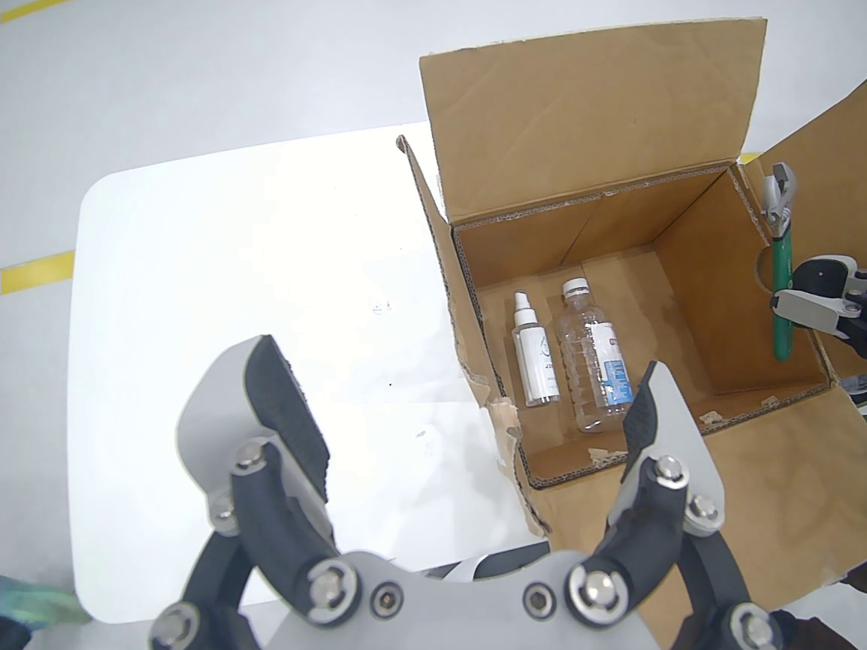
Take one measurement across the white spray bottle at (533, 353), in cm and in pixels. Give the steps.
True size: about 13.8 cm
Edge pixels: (521, 291), (544, 403)
Size in the image = sqrt((544 - 521)^2 + (403 - 291)^2) = 114 px
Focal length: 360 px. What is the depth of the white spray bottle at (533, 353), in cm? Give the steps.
Depth = focal length * true size / size in the image = 360 * 13.8 / 114 = 43.6 cm
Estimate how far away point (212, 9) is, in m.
1.322
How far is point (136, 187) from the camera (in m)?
0.481
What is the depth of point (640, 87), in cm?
28.4
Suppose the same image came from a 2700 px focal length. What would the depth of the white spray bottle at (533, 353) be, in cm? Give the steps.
Depth = focal length * true size / size in the image = 2700 * 13.8 / 114 = 326.8 cm
